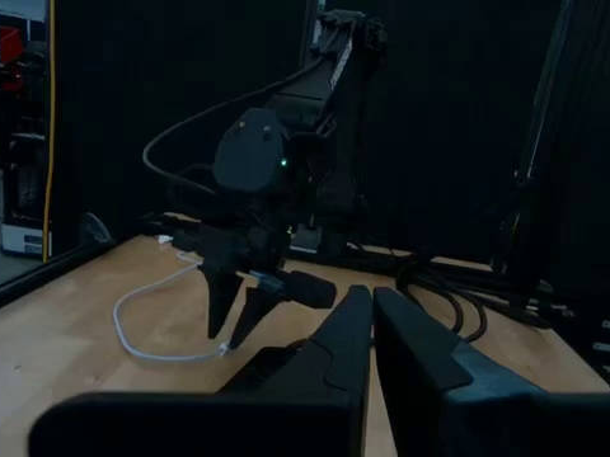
> How far is the surface at (301, 315) located from the surface at (435, 362)?
Options: 29.2 centimetres | 151.1 centimetres | 87.4 centimetres | 50.6 centimetres
50.6 centimetres
> Next: the surface at (301, 315) or the surface at (98, 131), which is closer to the camera?
Options: the surface at (301, 315) | the surface at (98, 131)
the surface at (301, 315)
> How far is the surface at (240, 48) located from the surface at (525, 34)?
Options: 75.9 centimetres | 51.8 centimetres
75.9 centimetres
> how far away is the surface at (240, 48) from the camera in this shot
Options: 471.8 centimetres | 114.4 centimetres | 232.3 centimetres
114.4 centimetres
> Estimate the distance that separates the surface at (210, 60) and the surface at (98, 131).
Options: 6.3 centimetres | 11.8 centimetres | 41.7 centimetres | 22.2 centimetres
41.7 centimetres
> Which sits in front relative to the camera, the surface at (496, 79) or the surface at (435, 362)?
Options: the surface at (435, 362) | the surface at (496, 79)
the surface at (435, 362)
